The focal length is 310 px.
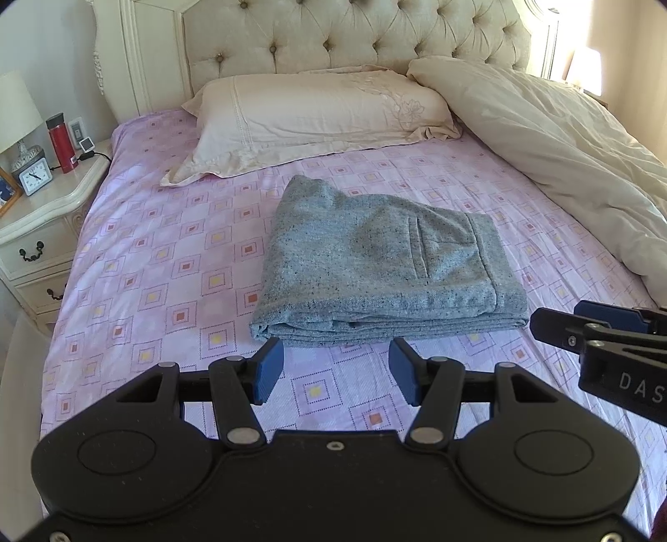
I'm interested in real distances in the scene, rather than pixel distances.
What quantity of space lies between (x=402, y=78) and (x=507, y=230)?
600 millimetres

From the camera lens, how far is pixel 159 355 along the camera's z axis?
22.8 centimetres

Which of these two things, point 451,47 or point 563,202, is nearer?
point 563,202

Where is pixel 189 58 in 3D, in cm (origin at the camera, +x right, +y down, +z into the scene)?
(-42.9, -63.2, 67.2)

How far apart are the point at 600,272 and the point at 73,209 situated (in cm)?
104.5

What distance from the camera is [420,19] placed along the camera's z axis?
2.381 ft

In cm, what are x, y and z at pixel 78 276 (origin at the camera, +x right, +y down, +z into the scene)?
(-32.8, 0.1, 29.6)

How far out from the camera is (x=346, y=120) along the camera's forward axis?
575 millimetres

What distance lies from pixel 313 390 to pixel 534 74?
1469mm

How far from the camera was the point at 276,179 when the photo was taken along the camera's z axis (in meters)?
0.45

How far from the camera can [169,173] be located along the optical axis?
47.9 cm

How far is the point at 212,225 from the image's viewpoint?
1.192ft

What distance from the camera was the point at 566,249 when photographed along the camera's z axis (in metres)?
0.34

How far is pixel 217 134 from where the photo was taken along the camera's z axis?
1.658 feet

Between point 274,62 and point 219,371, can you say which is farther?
point 274,62

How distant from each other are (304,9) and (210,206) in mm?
715

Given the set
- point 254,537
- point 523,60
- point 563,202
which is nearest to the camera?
point 254,537
